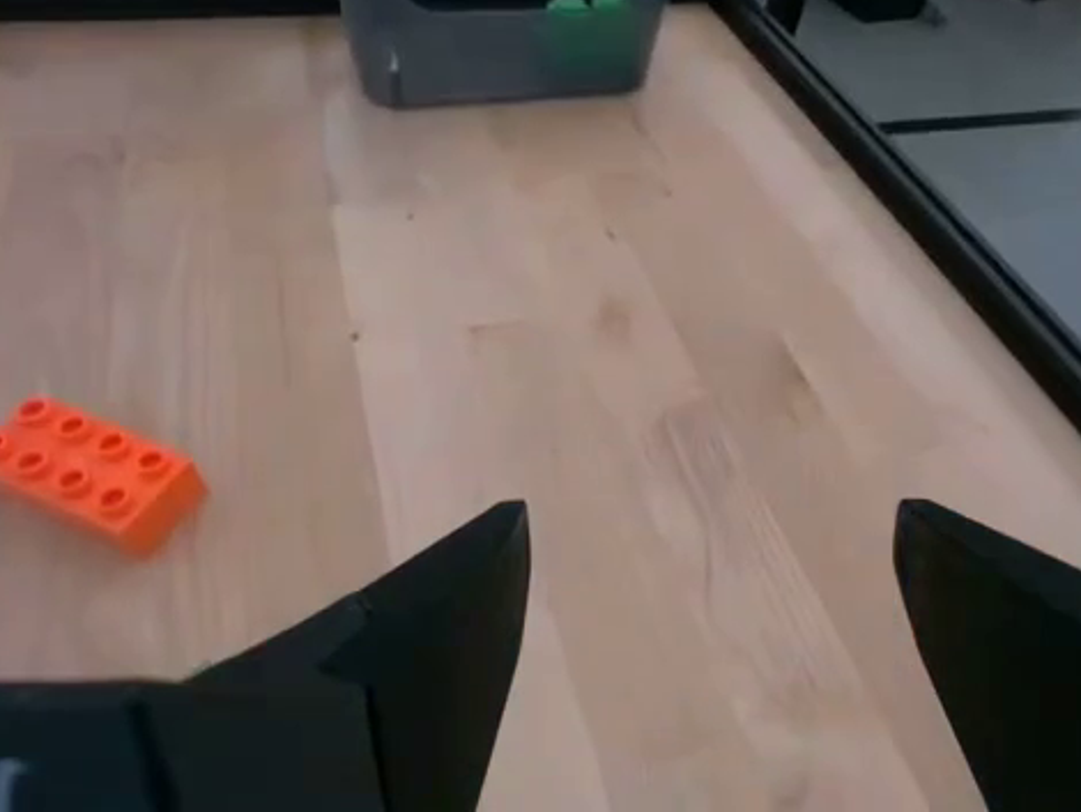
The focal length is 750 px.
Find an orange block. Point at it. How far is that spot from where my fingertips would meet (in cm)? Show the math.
Where the fingertips would meet: pixel (708, 531), depth ≈ 10.9 cm
Orange block: pixel (86, 468), depth ≈ 23.7 cm
Ahead = object depth - fingertip depth = 23.7 - 10.9 = 12.8 cm
Right of the fingertips ≈ -18.7 cm
Down from the fingertips ≈ 0.2 cm
Distance = sqrt(ahead^2 + right^2 + down^2) = sqrt(12.8^2 + (-18.7)^2 + 0.2^2) = 22.7 cm
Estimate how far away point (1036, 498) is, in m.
0.304
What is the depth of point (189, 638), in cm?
22.8
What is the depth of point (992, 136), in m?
2.101
